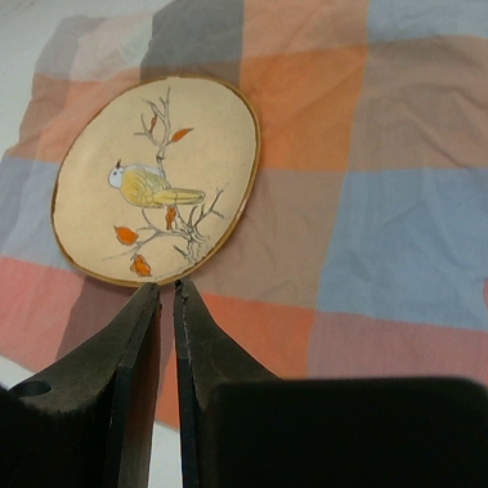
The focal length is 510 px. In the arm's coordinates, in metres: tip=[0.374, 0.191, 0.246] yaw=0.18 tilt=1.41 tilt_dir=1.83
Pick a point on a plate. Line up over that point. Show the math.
Plate: at (152, 188)
Going straight down, the gripper lands at: (325, 405)
Gap right in the picture ~ -0.118 m
Gap up in the picture ~ 0.188 m
Picture right, in the arm's axes = (cos(yaw), sin(yaw)) = (cos(0.18), sin(0.18)) = (0.984, 0.179)
Picture up, in the arm's axes = (-sin(yaw), cos(yaw)) = (-0.179, 0.984)
Move = gap right * picture right + gap up * picture up = -0.118 * (0.984, 0.179) + 0.188 * (-0.179, 0.984) = (-0.150, 0.164) m
Target = tip + move = (0.374, 0.191) + (-0.150, 0.164) = (0.224, 0.355) m
Length of the move = sqrt((-0.150)**2 + 0.164**2) = 0.222 m
Lined up already (within 0.02 m)? 0.222 >= 0.02, so no
